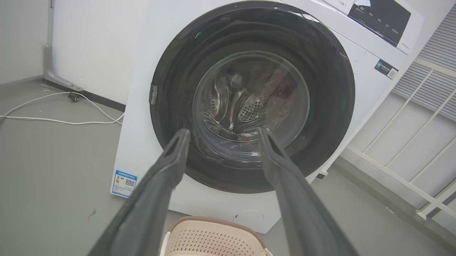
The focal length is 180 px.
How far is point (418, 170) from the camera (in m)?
1.344
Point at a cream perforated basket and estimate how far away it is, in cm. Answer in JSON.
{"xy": [200, 235], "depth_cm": 53.9}
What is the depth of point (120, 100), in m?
1.054
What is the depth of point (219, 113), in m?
0.512
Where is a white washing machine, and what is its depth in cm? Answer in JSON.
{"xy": [250, 64], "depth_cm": 43.5}
